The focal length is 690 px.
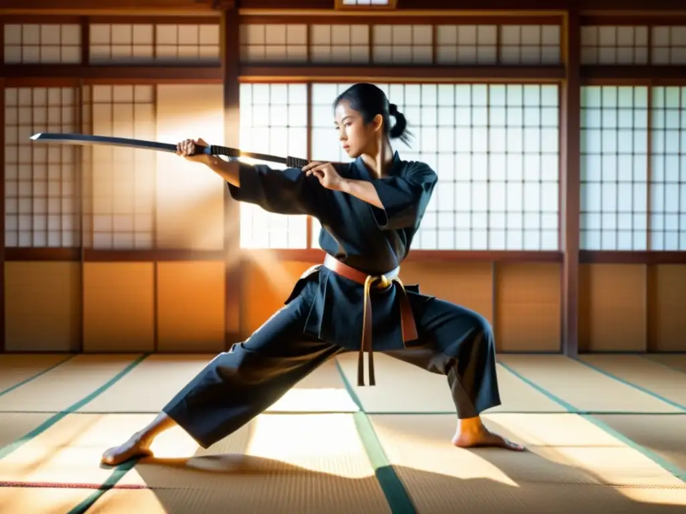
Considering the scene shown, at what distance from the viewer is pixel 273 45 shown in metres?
5.29

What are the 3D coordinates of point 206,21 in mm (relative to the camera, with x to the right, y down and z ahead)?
(-1028, -1775, 5234)

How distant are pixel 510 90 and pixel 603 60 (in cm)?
76

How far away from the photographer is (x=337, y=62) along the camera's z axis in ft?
17.3

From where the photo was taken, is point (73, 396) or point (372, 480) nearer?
point (372, 480)

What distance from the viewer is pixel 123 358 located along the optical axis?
4941 millimetres

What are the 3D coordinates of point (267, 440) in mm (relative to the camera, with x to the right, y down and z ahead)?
(-307, 750, 2830)

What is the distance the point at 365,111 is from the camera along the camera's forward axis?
2.60 metres

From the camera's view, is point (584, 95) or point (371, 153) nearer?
point (371, 153)

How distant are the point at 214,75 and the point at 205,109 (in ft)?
0.84

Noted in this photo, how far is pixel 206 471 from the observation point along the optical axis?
241cm

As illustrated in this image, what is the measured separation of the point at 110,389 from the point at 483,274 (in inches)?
112

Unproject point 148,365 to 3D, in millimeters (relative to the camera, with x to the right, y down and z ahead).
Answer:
(-1306, 731, 4660)

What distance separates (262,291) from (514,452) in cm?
293

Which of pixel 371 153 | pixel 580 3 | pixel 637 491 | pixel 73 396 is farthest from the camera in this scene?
pixel 580 3

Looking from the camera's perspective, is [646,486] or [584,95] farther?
[584,95]

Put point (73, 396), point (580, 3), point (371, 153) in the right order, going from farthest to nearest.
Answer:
point (580, 3)
point (73, 396)
point (371, 153)

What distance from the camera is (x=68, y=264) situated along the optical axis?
5.26 m

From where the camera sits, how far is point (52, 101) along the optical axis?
5.24 meters

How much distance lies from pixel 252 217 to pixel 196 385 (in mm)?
2979

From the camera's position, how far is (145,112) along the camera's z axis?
5.20m

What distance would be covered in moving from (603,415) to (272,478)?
176 centimetres

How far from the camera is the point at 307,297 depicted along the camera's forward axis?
262 centimetres
